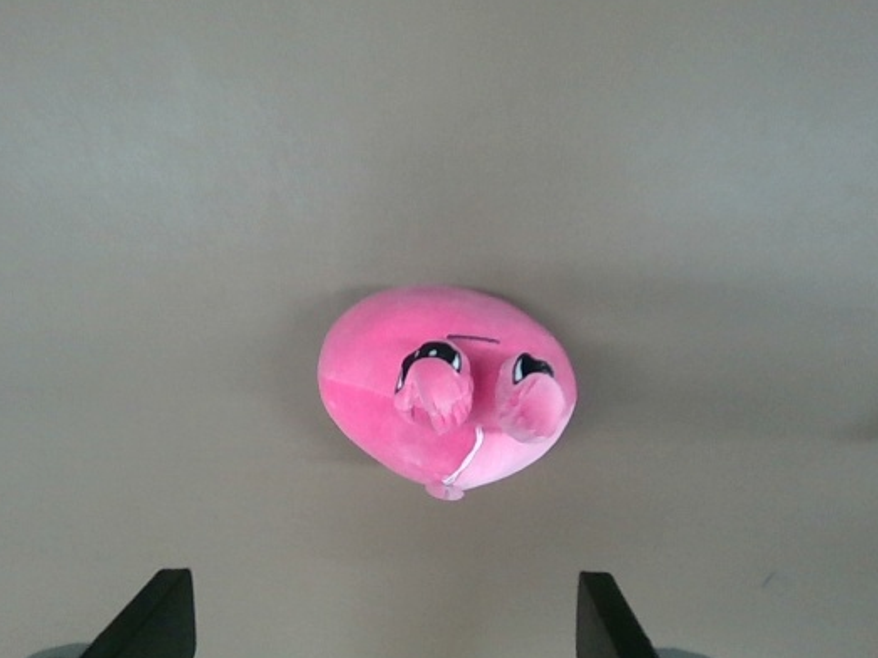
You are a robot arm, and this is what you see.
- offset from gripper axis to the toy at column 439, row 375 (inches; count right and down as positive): [0.7, -1.5]
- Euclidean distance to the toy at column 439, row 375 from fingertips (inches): 8.1
